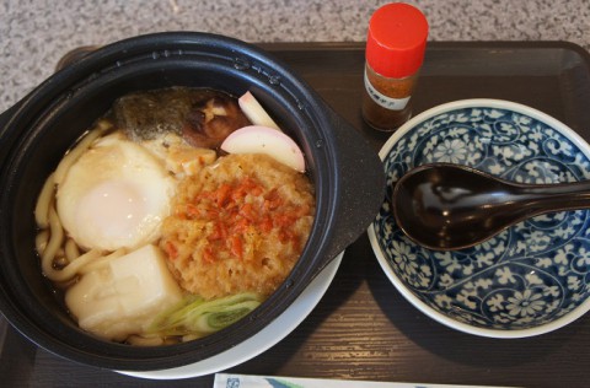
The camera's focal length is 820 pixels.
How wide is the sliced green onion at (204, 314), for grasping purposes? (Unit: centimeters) 2.2
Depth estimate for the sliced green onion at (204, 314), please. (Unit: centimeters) 48.7
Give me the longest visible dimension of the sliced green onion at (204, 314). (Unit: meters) 0.068
